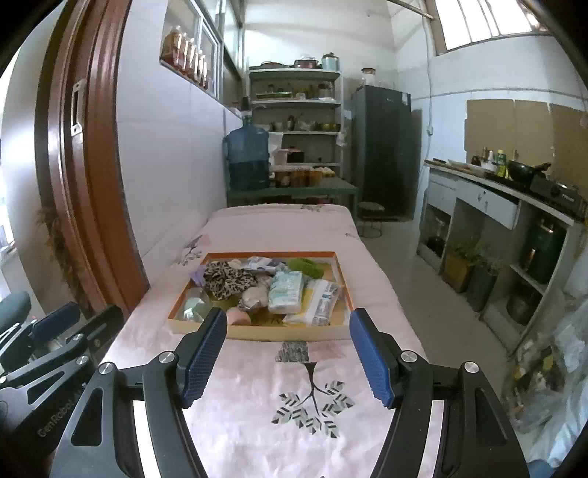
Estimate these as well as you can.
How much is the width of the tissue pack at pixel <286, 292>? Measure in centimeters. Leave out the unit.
5.3
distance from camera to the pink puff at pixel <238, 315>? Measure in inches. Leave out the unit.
12.6
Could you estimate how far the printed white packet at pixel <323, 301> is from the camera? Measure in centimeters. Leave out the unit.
36.2
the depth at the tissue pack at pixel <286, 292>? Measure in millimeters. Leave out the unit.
354
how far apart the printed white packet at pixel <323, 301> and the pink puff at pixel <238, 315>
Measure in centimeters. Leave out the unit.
13.7
